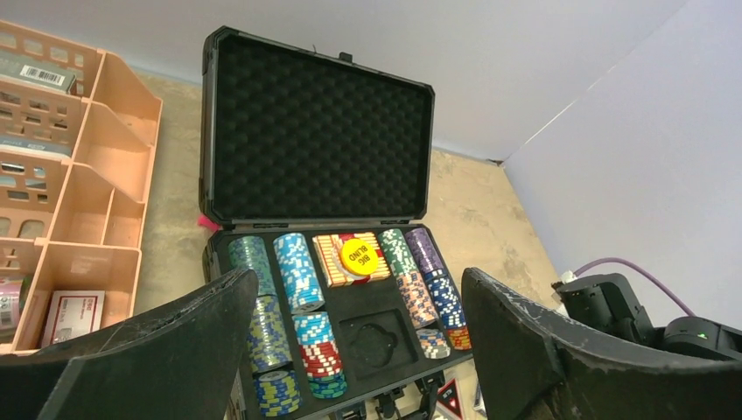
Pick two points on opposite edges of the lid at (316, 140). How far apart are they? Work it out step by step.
Actual span: about 20.7 cm
Opposite edges: (314, 222), (319, 54)
Apparent span = sqrt((319 - 314)^2 + (222 - 54)^2) = 168 px
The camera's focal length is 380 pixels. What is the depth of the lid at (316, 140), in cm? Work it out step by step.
Depth = focal length * actual span / apparent span = 380 * 20.7 / 168 = 46.8 cm
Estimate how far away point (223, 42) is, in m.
0.40
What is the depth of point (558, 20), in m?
0.68
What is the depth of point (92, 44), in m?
0.51
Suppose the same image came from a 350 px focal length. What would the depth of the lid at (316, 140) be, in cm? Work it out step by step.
Depth = focal length * actual span / apparent span = 350 * 20.7 / 168 = 43.1 cm
